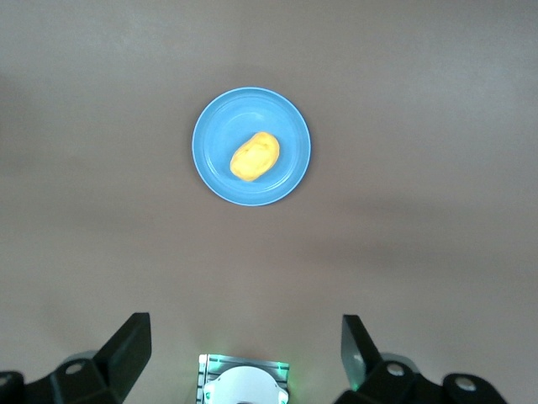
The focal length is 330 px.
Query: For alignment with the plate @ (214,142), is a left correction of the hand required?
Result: yes
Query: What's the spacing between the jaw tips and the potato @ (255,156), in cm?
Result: about 38 cm
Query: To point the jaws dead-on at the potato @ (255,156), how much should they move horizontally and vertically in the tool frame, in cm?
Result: 1 cm to the left / 9 cm up
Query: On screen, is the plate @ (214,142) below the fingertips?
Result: no
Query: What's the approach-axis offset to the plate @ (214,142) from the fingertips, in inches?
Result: about 16 in
